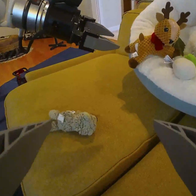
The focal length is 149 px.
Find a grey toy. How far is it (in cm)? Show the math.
Location: (74, 122)
Edges: (71, 131), (73, 110)
Size in the image = √((73 − 71)² + (131 − 110)²) = 21 px
Physical size ≈ 5.4 cm
Distance = focal length × physical size ÷ size in the image = 149 × 5.4 ÷ 21 = 38.3 cm
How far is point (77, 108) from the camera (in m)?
0.482
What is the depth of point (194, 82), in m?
0.331
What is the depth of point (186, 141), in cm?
7.3
